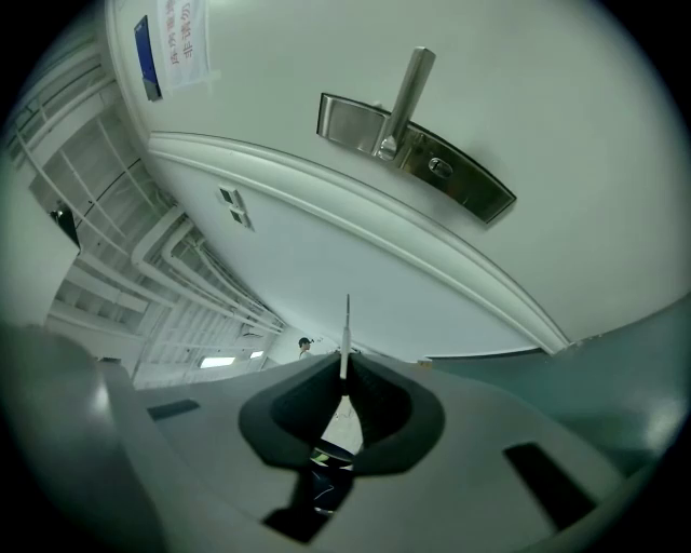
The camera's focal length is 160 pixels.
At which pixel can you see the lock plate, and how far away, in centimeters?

x=416, y=152, 18.1cm

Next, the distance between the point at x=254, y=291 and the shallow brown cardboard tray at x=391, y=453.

no shallow brown cardboard tray visible

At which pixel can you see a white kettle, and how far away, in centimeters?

not in view

